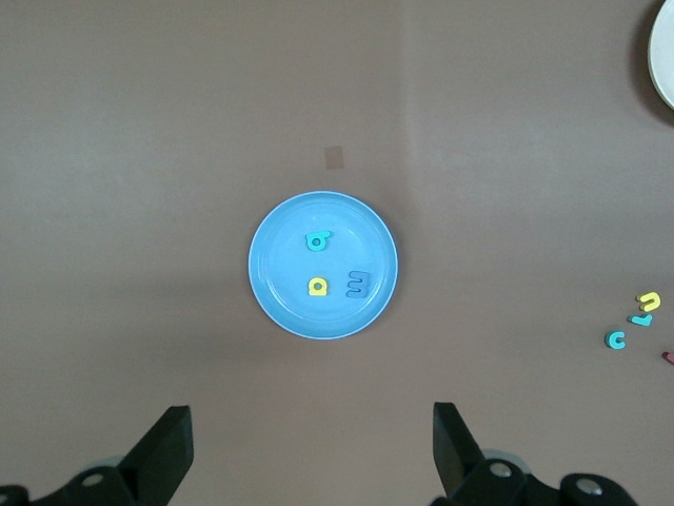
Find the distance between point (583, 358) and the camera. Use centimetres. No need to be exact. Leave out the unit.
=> 57
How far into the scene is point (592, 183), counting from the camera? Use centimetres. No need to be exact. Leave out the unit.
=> 54
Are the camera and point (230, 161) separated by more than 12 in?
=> Yes.
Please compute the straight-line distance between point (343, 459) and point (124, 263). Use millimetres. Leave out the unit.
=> 421
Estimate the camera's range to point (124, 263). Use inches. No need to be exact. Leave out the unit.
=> 22
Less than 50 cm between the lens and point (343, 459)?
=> No.
